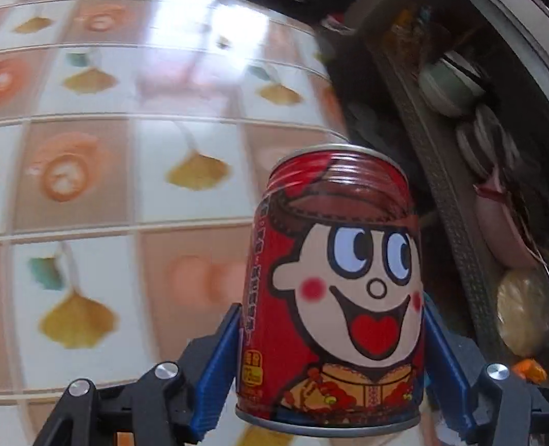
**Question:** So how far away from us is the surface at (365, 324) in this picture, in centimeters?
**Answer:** About 8.4 centimeters.

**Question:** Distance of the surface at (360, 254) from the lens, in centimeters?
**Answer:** About 9.2 centimeters.

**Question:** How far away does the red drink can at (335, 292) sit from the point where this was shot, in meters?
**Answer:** About 0.088 meters.

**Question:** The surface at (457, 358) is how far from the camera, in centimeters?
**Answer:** About 7.5 centimeters.

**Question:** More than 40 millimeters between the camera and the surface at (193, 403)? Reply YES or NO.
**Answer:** YES.

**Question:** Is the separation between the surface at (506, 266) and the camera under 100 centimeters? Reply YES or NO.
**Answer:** YES.

